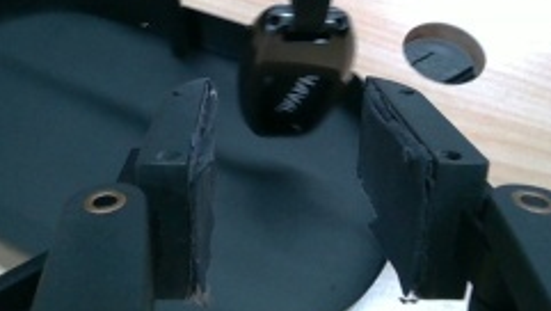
Measured from the camera, the dark key fob is 8.0in away.
Edge to edge, the dark key fob spans 1.8in.
